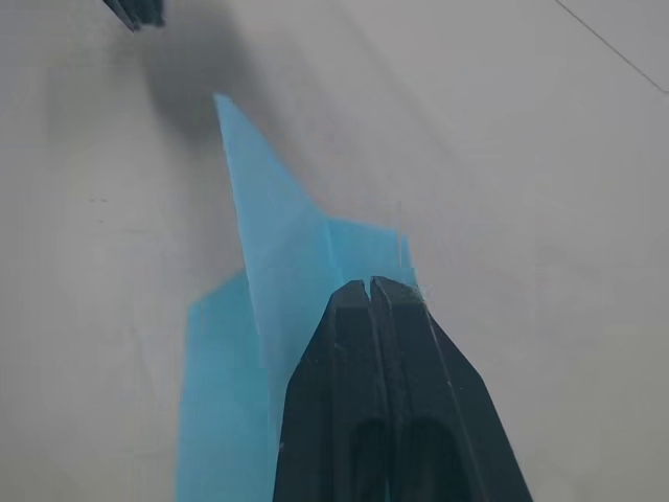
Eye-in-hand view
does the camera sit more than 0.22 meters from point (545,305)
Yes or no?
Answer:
no
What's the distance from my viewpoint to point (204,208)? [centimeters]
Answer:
Roughly 15.3 centimeters.
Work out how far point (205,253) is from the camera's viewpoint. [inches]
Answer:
Maybe 5.6 inches.
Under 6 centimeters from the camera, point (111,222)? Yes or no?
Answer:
no
